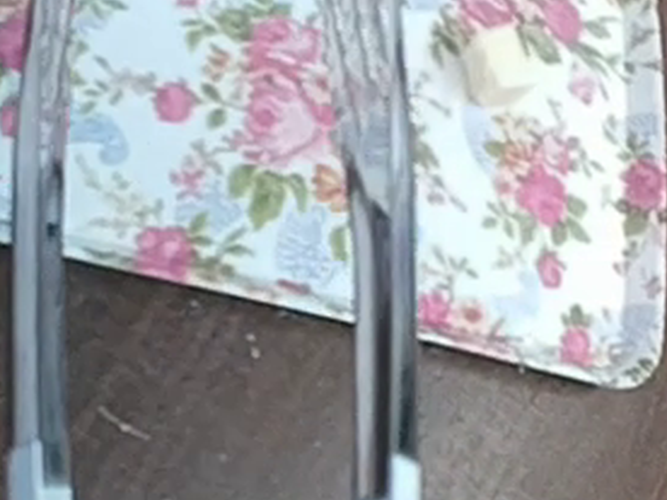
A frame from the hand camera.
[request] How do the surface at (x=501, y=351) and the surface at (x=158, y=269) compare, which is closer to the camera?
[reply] That's the surface at (x=158, y=269).
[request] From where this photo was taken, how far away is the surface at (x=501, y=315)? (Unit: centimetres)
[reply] Depth: 29.8cm.
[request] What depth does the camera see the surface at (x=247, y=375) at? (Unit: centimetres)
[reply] 26.0cm from the camera.
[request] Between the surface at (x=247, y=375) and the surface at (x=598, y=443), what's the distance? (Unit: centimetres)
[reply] About 14.4cm apart.
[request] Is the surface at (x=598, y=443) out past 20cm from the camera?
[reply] Yep.
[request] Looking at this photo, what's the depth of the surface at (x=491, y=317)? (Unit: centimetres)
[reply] About 29.6cm from the camera.
